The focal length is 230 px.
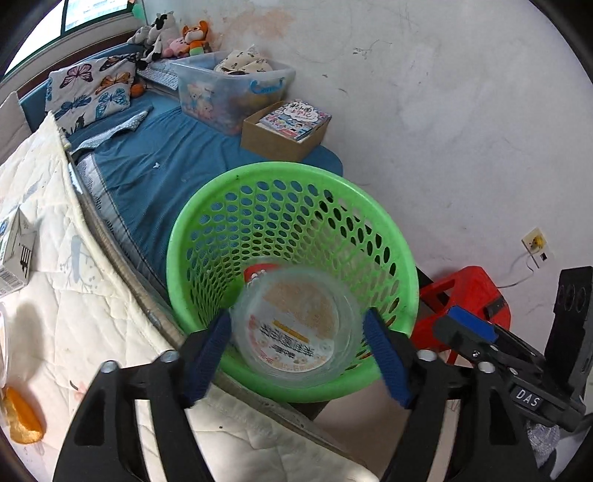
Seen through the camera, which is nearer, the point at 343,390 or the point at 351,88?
the point at 343,390

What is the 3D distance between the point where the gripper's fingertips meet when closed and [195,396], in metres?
0.08

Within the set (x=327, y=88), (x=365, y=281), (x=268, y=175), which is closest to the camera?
(x=268, y=175)

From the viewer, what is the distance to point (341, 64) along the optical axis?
57.0 cm

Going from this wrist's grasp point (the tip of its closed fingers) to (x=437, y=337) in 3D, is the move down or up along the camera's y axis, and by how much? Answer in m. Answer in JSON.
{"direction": "down", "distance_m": 0.025}

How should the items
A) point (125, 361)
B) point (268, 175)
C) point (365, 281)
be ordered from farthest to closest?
point (365, 281) → point (268, 175) → point (125, 361)

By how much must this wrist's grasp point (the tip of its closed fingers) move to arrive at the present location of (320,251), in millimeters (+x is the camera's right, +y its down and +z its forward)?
(42, -36, 256)

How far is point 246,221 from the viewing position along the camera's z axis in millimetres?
324

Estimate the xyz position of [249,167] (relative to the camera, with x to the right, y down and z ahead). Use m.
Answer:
(-0.056, -0.103, 0.261)

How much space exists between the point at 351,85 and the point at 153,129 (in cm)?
75.7

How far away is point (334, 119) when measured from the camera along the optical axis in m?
0.74

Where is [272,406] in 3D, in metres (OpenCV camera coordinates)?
(-0.016, 0.106, 0.130)

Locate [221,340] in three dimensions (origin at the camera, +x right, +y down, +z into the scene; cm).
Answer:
(-3.5, 4.1, 9.7)

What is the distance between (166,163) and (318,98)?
0.59 meters

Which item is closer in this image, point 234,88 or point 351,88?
point 234,88

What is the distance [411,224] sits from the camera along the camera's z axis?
81.6cm

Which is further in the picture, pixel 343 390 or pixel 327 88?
pixel 327 88

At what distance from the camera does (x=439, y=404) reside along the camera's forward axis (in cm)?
4.7

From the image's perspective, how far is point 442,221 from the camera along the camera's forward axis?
719 mm

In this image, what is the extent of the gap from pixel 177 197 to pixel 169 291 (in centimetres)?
48.1

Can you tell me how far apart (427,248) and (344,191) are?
719 millimetres

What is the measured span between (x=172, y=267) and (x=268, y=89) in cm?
74.1

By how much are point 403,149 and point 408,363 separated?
78.0 centimetres

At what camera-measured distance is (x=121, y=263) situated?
0.14 m

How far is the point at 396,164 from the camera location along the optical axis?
70.9 cm

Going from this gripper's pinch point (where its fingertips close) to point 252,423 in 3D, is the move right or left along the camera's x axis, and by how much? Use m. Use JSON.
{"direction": "left", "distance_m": 0.026}

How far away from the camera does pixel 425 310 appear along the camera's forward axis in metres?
0.84
